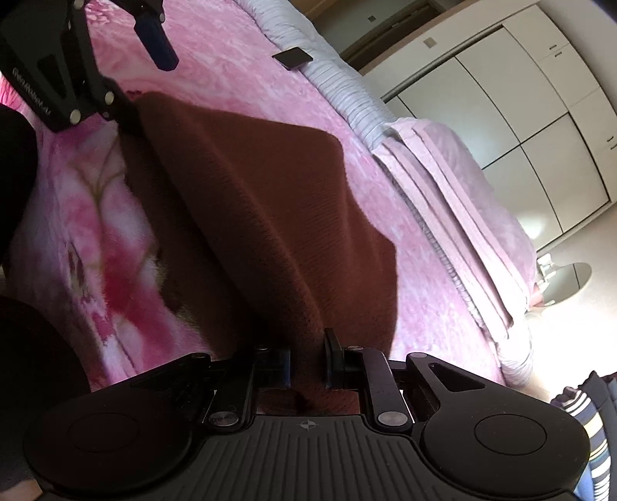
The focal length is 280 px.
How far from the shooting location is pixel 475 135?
181.7cm

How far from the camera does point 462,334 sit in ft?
2.135

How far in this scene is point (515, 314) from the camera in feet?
2.536

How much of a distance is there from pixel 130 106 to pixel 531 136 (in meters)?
2.601

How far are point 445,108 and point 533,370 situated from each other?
6.470 feet

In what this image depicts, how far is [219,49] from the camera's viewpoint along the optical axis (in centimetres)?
37.9

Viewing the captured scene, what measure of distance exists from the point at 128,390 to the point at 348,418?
5.6cm

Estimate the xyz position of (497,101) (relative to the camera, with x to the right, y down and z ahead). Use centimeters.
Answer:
(155.3, -134.5, 160.3)

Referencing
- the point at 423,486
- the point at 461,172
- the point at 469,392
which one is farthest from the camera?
the point at 461,172

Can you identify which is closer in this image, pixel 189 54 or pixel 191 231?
pixel 191 231

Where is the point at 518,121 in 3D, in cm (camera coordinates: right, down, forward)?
(172.7, -118.7, 158.2)

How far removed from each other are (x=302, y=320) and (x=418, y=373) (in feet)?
0.173

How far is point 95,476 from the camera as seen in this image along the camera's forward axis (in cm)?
3.3

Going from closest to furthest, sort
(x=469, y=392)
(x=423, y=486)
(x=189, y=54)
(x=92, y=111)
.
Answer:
(x=423, y=486)
(x=469, y=392)
(x=92, y=111)
(x=189, y=54)

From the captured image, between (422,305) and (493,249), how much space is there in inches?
20.10

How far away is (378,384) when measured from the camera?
0.241 ft

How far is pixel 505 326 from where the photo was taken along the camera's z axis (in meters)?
0.815

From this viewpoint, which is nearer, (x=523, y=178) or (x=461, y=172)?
(x=461, y=172)

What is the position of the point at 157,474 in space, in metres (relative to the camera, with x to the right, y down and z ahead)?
(-0.026, 0.037, 0.038)

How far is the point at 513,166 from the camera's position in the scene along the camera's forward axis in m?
1.744

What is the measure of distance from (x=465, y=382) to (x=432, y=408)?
1.8 centimetres

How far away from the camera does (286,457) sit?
4.7 centimetres

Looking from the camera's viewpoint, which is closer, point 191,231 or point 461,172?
point 191,231
